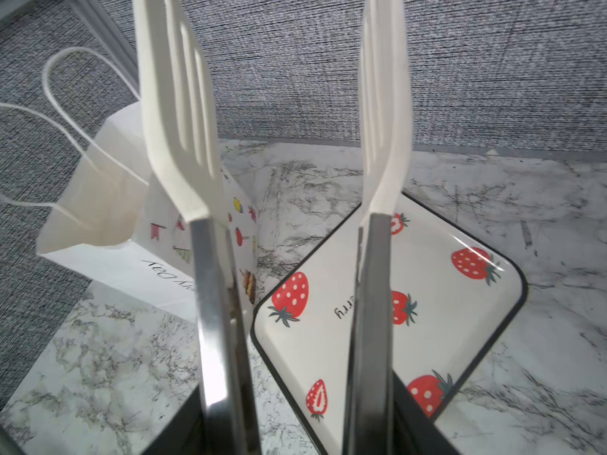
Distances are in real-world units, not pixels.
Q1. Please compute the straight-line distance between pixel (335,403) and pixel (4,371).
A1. Looks like 0.695 m.

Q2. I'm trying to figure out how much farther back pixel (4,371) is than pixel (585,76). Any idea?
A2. The gap is 0.170 m.

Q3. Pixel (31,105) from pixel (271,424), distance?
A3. My estimate is 0.721 m.

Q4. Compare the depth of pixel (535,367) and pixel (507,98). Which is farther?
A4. Pixel (507,98) is the more distant one.

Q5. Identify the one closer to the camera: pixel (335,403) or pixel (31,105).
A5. The nearer one is pixel (335,403).

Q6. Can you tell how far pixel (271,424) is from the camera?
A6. It's 0.363 m away.

